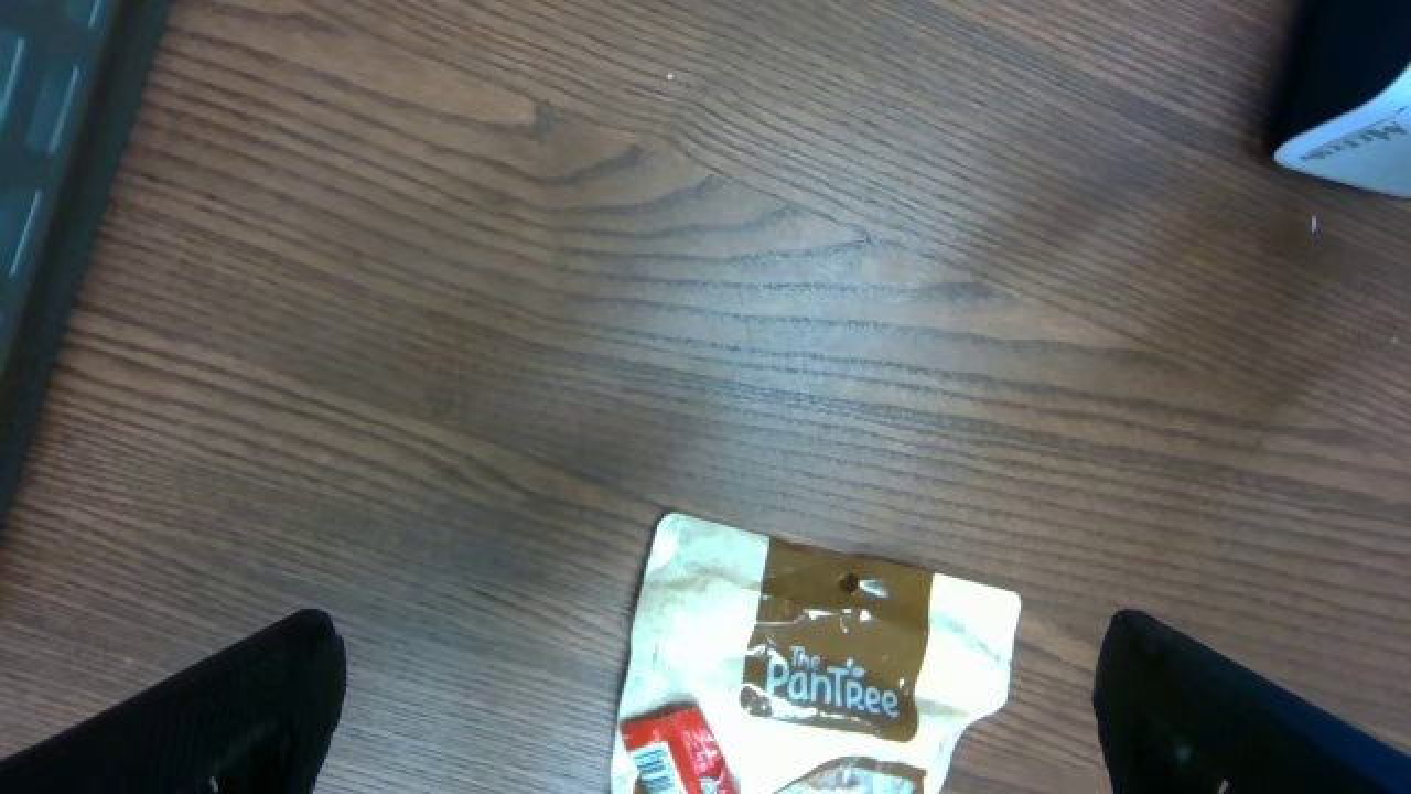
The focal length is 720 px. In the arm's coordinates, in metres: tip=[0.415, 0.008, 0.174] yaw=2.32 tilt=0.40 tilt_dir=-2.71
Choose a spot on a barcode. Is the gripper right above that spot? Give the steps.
Barcode: pixel (653, 762)
Spot straight below the gripper: (646, 451)
Gap right in the picture ≈ 0.002 m
Gap up in the picture ≈ -0.114 m
Picture right, in the arm's axes = (cos(yaw), sin(yaw)) = (cos(2.32), sin(2.32)) = (-0.681, 0.732)
Picture up, in the arm's axes = (-sin(yaw), cos(yaw)) = (-0.732, -0.681)
Move = gap right × picture right + gap up × picture up = 0.002 × (-0.681, 0.732) + (-0.114) × (-0.732, -0.681) = (0.082, 0.079) m
Target = tip + move = (0.415, 0.008) + (0.082, 0.079) = (0.497, 0.087) m
Length of the move = √(0.082² + 0.079²) = 0.114 m
Lined up (within 0.02 m)? 0.114 ≥ 0.02, so no
